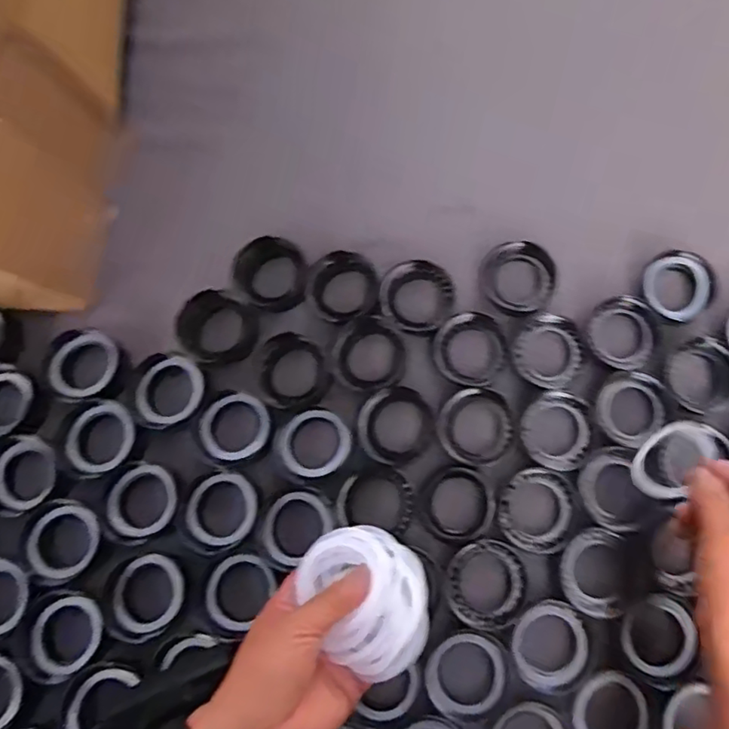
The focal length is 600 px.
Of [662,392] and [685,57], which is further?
[685,57]

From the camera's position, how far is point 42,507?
580 mm

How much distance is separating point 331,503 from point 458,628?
147mm

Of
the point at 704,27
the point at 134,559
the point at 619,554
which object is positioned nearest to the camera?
the point at 619,554

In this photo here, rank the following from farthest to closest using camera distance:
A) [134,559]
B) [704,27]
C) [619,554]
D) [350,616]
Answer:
[704,27] > [134,559] > [619,554] > [350,616]

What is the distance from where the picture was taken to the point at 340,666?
385mm

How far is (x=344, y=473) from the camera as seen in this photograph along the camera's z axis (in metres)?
0.530

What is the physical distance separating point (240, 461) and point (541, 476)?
260 mm

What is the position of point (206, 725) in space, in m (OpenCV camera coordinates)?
(-0.079, 0.195, 0.351)

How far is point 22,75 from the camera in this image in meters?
0.520

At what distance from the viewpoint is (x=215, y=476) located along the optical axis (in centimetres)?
54.0

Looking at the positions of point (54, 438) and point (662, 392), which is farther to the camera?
point (54, 438)

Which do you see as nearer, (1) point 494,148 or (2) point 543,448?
(2) point 543,448

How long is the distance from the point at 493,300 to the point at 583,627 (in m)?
0.290

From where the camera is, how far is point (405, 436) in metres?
0.534

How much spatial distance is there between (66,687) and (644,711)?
0.460 meters

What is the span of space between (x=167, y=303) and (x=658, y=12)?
73.9 centimetres

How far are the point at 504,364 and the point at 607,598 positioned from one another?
0.707 feet

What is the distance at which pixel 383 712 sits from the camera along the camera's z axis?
0.481 meters

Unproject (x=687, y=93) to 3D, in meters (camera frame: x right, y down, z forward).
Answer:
(0.467, -0.390, 0.772)

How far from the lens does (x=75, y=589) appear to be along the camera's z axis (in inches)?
21.39

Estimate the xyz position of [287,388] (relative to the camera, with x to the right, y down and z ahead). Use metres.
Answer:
(-0.063, 0.021, 0.581)

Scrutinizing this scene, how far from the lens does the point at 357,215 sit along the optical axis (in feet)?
2.157
